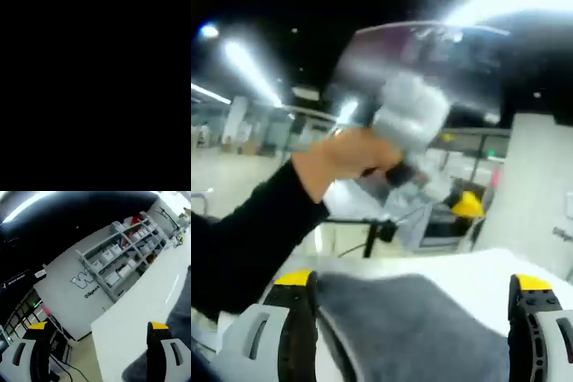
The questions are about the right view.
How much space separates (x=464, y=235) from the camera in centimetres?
242.7

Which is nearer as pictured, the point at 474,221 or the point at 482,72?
the point at 482,72

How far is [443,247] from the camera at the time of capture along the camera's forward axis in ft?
7.750

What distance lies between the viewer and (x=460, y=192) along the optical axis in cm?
19.5

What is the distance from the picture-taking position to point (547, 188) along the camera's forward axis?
151.4 centimetres

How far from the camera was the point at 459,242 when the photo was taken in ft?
8.100

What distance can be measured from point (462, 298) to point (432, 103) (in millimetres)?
417

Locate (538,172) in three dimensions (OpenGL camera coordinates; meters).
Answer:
(2.208, 0.311, -1.642)

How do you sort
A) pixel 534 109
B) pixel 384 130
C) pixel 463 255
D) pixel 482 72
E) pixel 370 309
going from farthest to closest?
pixel 534 109 > pixel 463 255 > pixel 482 72 > pixel 370 309 > pixel 384 130

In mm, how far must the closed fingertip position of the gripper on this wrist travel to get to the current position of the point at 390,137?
136

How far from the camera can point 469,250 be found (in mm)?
2355

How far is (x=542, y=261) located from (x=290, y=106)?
6.406m

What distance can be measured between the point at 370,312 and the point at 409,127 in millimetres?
299

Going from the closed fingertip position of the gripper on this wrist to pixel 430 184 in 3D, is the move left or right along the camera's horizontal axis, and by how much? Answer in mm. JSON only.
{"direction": "right", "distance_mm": 24}

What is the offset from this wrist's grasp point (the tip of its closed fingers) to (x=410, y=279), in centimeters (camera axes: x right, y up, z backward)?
(3.3, -16.0, -25.5)

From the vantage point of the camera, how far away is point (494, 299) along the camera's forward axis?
12.24 inches

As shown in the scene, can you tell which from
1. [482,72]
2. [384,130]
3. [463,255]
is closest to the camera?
[384,130]

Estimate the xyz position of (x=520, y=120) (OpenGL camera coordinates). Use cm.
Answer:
(221.0, 123.4, -192.3)

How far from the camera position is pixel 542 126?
1566mm

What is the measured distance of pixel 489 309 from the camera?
27.4cm

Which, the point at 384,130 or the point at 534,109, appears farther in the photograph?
the point at 534,109

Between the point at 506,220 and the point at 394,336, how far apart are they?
2.563 metres

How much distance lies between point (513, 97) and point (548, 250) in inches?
95.88

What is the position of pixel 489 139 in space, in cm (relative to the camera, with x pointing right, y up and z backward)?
(241.1, 123.5, -320.5)

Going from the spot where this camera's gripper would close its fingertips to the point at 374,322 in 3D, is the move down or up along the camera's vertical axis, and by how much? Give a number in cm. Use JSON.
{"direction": "down", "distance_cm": 16.0}

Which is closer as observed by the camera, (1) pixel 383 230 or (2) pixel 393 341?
(2) pixel 393 341

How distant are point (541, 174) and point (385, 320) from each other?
2.667 meters
